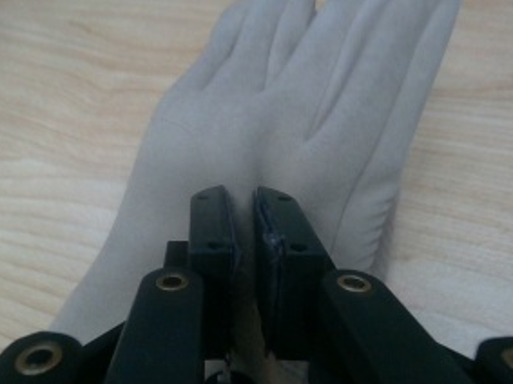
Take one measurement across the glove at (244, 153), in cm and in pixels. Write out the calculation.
True size ≈ 7.6 cm
Edges: (154, 116), (390, 214)
Size in the image = √((390 − 154)² + (214 − 116)²) = 256 px
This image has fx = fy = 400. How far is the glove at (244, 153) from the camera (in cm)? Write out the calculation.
Distance from the camera = focal length × true size / size in the image = 400 × 7.6 / 256 = 11.9 cm
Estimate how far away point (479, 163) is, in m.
0.143
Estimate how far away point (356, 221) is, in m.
0.107
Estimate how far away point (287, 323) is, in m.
0.077
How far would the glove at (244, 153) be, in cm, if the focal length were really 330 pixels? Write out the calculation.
Distance from the camera = focal length × true size / size in the image = 330 × 7.6 / 256 = 9.8 cm
